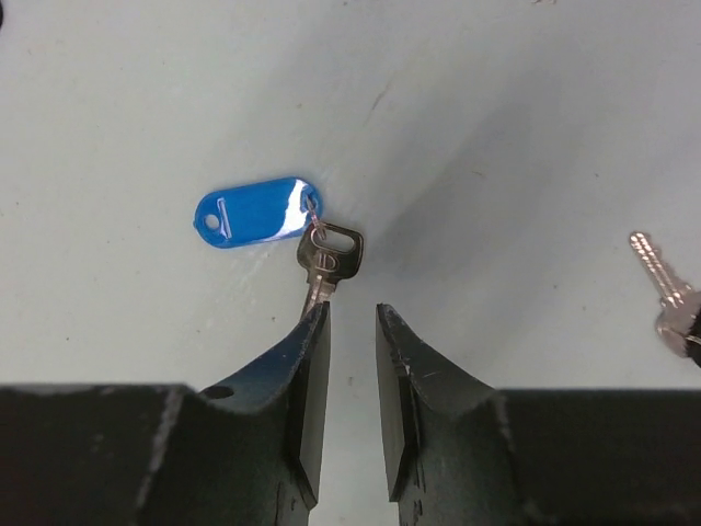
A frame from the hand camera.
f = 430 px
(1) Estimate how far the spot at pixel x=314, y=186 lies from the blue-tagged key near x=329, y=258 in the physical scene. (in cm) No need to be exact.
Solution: Approx. 3 cm.
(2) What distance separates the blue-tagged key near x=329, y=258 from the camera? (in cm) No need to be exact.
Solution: Approx. 16 cm.
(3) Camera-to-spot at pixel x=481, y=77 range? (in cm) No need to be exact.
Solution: Approx. 15 cm.
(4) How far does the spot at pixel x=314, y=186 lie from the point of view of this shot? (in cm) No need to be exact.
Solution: Approx. 16 cm.
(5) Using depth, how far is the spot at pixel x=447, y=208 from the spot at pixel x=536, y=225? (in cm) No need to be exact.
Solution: Approx. 3 cm.
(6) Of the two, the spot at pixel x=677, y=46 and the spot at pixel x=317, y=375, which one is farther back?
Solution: The spot at pixel x=677, y=46.
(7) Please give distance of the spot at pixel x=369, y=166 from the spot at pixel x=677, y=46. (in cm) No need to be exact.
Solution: Approx. 11 cm.
